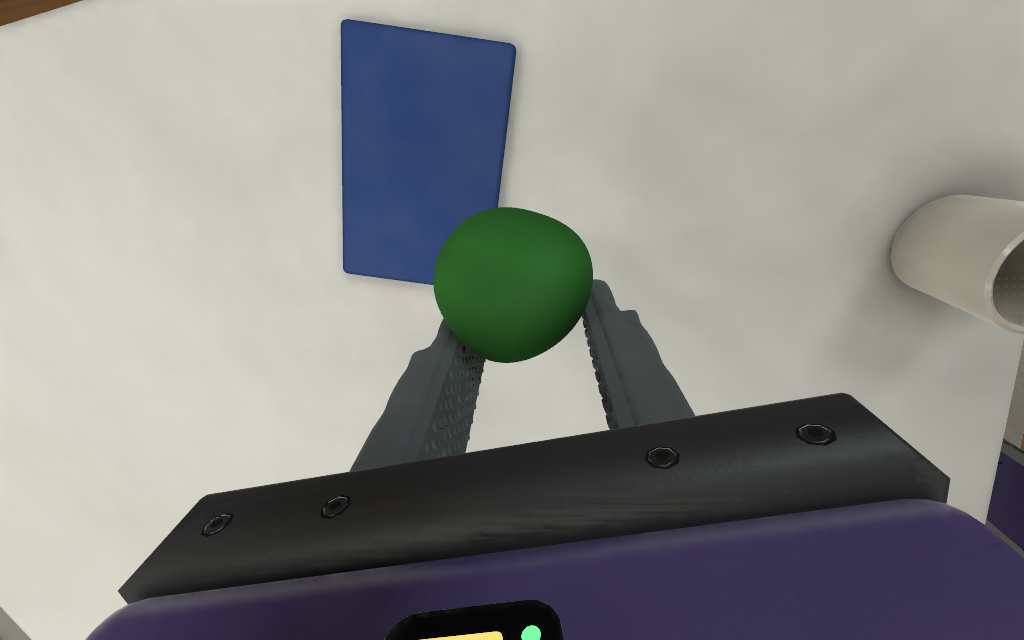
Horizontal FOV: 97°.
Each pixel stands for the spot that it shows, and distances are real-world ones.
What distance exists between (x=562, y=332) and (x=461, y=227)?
0.05m

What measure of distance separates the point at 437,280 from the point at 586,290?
0.154 ft

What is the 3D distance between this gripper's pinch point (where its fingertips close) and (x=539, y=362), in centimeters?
16.0

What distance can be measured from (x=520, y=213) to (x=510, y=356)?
0.04m

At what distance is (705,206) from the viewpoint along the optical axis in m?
0.29

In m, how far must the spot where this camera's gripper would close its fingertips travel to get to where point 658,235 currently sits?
0.16

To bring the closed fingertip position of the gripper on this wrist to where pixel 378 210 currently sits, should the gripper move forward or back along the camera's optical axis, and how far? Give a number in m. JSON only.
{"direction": "forward", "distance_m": 0.109}

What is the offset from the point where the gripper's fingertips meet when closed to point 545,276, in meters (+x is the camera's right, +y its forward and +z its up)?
(0.002, -0.057, 0.013)

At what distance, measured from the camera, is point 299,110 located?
0.920ft

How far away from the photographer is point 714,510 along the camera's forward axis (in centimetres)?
5.5

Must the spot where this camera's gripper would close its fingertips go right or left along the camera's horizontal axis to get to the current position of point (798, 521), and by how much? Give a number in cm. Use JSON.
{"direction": "right", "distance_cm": 2.5}

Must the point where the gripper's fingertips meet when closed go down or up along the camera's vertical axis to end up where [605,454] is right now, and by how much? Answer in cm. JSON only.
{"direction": "down", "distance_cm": 2.0}

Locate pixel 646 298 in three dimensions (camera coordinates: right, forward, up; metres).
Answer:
(0.094, 0.320, 0.015)

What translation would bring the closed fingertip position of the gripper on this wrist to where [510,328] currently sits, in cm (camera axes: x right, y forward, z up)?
(-0.8, -5.4, -0.2)

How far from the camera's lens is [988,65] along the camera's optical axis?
0.26 meters

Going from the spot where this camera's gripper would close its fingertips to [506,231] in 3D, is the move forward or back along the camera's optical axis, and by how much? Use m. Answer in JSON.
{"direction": "back", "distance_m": 0.051}

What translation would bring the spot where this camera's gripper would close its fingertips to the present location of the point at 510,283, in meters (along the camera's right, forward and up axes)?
(-0.008, -0.057, 0.011)

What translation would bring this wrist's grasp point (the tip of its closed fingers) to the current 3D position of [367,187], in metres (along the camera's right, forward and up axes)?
(-0.098, 0.103, 0.084)

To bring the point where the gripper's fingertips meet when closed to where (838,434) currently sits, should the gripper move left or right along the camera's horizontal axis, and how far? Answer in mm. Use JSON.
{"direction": "right", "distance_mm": 37}

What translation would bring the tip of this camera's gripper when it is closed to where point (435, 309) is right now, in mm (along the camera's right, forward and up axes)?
(-62, 142, 8)
